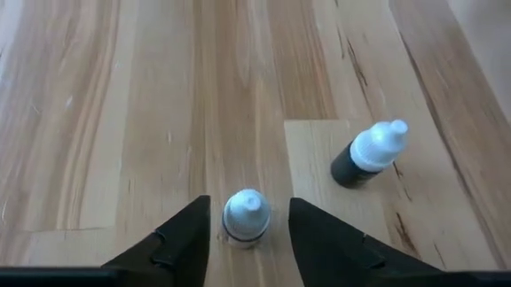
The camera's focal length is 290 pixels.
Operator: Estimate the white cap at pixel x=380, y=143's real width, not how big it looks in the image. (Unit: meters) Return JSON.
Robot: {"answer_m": 0.016}
